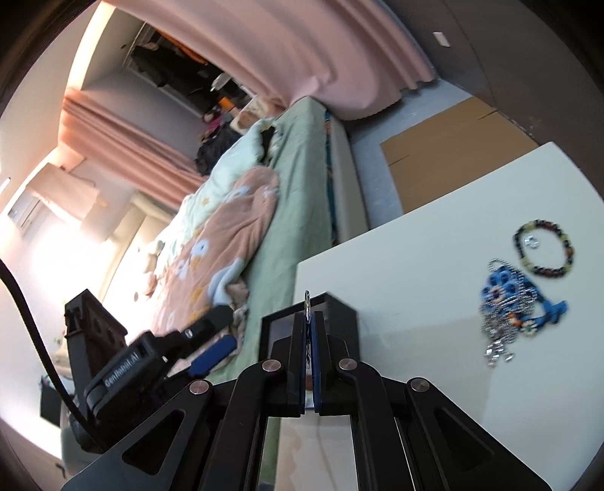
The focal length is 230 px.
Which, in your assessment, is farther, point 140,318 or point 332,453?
point 140,318

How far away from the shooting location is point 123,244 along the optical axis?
5.574 ft

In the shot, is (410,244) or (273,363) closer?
(273,363)

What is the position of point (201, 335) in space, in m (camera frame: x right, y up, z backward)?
(-0.069, -0.050, -0.139)

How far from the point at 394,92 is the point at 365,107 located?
225mm

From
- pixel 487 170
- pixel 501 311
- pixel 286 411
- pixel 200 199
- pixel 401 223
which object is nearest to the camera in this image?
pixel 286 411

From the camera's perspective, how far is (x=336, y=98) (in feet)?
3.66

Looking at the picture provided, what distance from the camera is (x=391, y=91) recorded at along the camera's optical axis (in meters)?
1.06

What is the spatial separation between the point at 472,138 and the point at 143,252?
1979 millimetres

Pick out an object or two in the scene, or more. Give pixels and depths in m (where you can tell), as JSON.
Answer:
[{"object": "blue charm keychain", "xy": [510, 302]}, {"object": "dark bead bracelet", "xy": [546, 249]}, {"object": "box", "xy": [340, 314], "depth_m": 0.221}, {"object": "thin silver ring", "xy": [308, 300]}]

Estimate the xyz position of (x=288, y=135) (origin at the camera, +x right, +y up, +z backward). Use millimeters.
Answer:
(-70, 508, -850)

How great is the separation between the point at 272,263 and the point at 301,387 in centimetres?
37.4

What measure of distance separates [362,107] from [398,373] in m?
1.42

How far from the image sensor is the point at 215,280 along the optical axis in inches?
17.24

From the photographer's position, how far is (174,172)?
166.2 centimetres

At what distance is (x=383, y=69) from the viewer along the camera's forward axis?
0.96m

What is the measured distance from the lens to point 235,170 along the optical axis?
30.87 inches

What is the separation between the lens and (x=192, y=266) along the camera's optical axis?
0.55 meters
